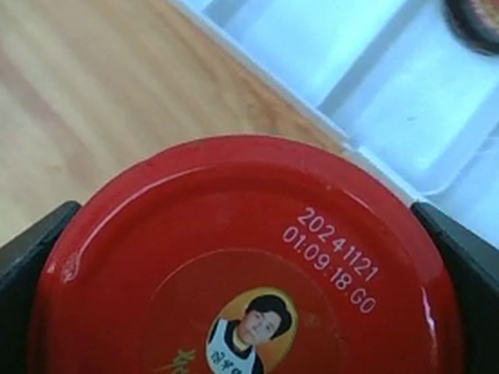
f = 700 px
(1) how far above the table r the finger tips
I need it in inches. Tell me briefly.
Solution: The fingertips are 10.0 inches off the table.
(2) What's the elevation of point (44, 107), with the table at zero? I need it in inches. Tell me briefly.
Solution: Point (44, 107) is 0.0 inches above the table.
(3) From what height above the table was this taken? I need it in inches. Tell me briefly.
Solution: The lens's height over the table is 15.9 inches.
